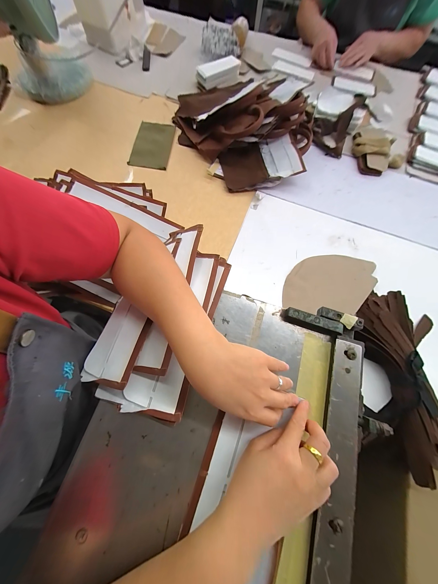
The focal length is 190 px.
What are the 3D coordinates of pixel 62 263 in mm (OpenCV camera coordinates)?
(-157, -29, 192)

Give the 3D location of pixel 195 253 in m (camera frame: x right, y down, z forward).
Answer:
(-0.039, -0.063, 0.309)

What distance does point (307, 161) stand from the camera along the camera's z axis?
21.27 inches

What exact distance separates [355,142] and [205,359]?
759 mm

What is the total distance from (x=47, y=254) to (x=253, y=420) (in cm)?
25.6

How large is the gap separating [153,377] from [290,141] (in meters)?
0.670

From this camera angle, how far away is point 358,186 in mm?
544

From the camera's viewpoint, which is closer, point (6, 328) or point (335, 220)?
point (6, 328)

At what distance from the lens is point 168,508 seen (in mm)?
213

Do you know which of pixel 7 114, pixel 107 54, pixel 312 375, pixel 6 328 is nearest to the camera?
pixel 6 328

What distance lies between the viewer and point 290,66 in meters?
0.697

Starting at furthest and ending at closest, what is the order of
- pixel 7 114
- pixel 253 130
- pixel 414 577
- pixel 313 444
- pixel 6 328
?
pixel 7 114 > pixel 253 130 > pixel 414 577 > pixel 313 444 > pixel 6 328

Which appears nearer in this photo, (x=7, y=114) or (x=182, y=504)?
(x=182, y=504)

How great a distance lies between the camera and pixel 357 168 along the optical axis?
0.559 meters

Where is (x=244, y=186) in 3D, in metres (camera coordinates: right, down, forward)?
(0.071, -0.289, 0.523)

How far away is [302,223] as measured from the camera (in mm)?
493

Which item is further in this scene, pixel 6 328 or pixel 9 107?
pixel 9 107

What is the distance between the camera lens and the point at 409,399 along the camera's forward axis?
0.333m

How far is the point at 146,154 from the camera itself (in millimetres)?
553

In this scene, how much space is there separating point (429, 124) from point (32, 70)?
1.237m

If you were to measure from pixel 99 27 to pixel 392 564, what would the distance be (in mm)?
1576

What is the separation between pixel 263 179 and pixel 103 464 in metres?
0.641

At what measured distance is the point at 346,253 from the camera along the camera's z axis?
0.478 meters
